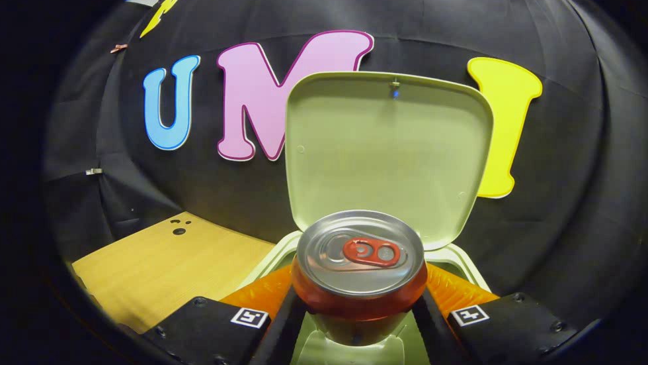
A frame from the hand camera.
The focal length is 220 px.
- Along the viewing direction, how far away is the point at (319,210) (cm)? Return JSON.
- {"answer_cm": 22.5}
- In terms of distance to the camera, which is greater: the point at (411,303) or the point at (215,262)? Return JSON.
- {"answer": "point at (215,262)"}
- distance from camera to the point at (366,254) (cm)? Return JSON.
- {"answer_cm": 8.4}
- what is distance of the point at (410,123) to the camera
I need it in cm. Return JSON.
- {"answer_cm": 16.3}
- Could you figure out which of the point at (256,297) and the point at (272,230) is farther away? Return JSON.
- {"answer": "point at (272,230)"}
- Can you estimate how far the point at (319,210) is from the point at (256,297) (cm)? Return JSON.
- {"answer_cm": 14.0}
